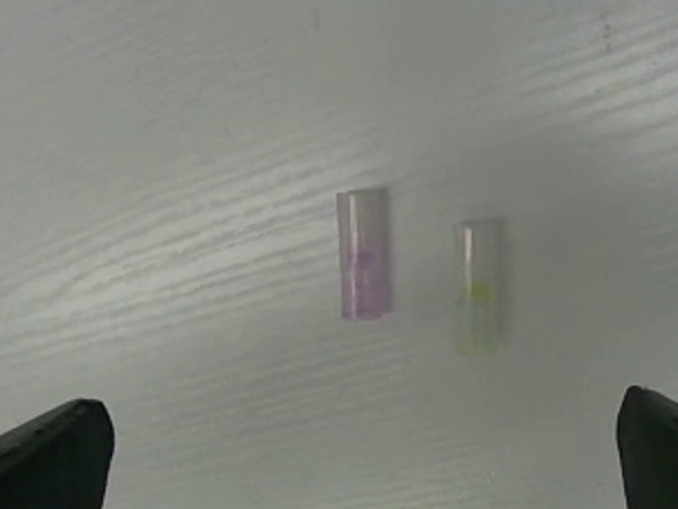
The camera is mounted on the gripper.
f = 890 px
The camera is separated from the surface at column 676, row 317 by 25.2 cm.
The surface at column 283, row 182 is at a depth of 27.5 cm.
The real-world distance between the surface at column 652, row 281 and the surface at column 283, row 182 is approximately 11.4 cm.
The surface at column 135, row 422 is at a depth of 29.6 cm.
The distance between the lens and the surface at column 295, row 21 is 26.9 cm.
